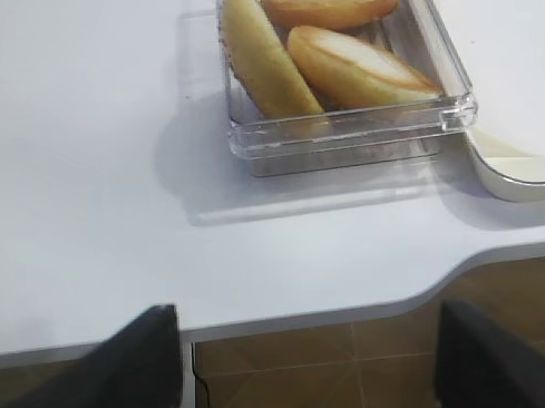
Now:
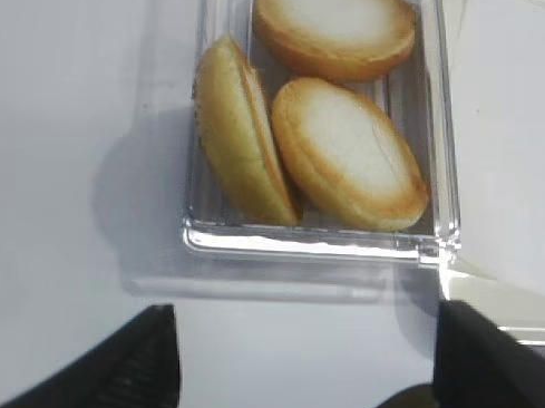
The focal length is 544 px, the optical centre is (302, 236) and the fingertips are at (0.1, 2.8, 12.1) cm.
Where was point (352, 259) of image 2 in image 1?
[384, 142]
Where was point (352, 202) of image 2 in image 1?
[367, 75]
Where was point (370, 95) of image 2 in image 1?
[370, 39]
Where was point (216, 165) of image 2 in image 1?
[246, 72]
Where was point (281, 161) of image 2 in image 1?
[299, 69]
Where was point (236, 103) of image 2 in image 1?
[251, 10]
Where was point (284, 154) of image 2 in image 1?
[301, 62]
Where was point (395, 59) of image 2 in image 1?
[383, 1]
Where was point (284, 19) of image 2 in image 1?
out of view
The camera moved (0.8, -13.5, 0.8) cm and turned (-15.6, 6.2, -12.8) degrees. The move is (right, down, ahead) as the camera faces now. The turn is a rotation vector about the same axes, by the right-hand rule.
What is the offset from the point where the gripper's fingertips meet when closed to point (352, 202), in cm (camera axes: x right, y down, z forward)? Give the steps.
In image 1: (367, 75)
Lens distortion: small
Corrected for the turn = (367, 75) rotated by (15.6, -6.2, 12.8) degrees = (368, -86)
Shift in y = -86 - 202 = -288 px
Pixels from centre = -86 - 236 = -322 px
Depth = (focal length * move down - pixels from centre * move ahead) / shift = (544 * (-13.5) - (-322) * 0.8) / (-288) = (-7344 - (-257.6)) / (-288) = -7086.4 / (-288) = 24.6 cm
Right of the camera = (x - centre x) * depth / focal length = (352 - 302) * 24.6 / 544 = 2.3 cm
Down from the camera = (y - centre y) * depth / focal length = (202 - 236) * 24.6 / 544 = -1.5 cm
From the fingertips = (right, down, depth) - fingertips = (2.3, -1.5, 24.6) - (0.1, 2.8, 12.1) = (2.2, -4.3, 12.5) cm
Between the fingers? no
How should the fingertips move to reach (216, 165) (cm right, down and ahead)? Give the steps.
In image 1: (246, 72)
Lens distortion: small
Corrected for the turn = (246, 72) rotated by (15.6, -6.2, 12.8) degrees = (236, -129)
Shift in y = -129 - 165 = -294 px
Pixels from centre = -129 - 236 = -365 px
Depth = (focal length * move down - pixels from centre * move ahead) / shift = (544 * (-13.5) - (-365) * 0.8) / (-294) = (-7344 - (-292)) / (-294) = -7052 / (-294) = 24.0 cm
Right of the camera = (x - centre x) * depth / focal length = (216 - 302) * 24.0 / 544 = -3.8 cm
Down from the camera = (y - centre y) * depth / focal length = (165 - 236) * 24.0 / 544 = -3.1 cm
From the fingertips = (right, down, depth) - fingertips = (-3.8, -3.1, 24.0) - (0.1, 2.8, 12.1) = (-3.9, -5.9, 11.9) cm
Between the fingers? no
